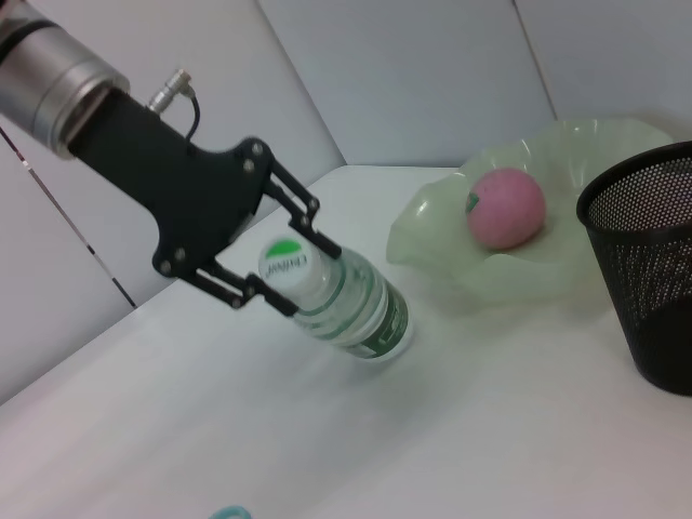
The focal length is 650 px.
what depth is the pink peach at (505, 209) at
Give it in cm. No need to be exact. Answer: 51 centimeters
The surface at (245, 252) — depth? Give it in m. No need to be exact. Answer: 0.85 meters
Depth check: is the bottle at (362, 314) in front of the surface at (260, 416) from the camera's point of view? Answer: yes
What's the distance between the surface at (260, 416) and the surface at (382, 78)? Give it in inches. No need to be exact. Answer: 17 inches
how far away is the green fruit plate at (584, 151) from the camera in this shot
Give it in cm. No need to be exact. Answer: 54 centimeters
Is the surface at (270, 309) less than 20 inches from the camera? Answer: no
